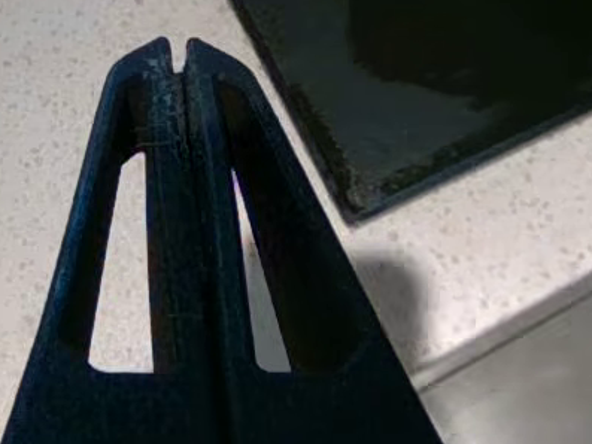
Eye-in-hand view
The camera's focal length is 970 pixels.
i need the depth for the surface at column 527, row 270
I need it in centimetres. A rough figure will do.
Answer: 42 cm
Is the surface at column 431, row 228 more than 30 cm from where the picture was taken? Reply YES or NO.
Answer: YES
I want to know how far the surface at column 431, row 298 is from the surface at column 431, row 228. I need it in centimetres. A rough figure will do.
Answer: 3 cm
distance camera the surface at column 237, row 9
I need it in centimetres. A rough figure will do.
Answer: 45 cm
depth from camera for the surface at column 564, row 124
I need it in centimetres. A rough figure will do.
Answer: 43 cm
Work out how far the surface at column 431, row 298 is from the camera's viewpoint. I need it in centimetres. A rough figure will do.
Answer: 42 cm
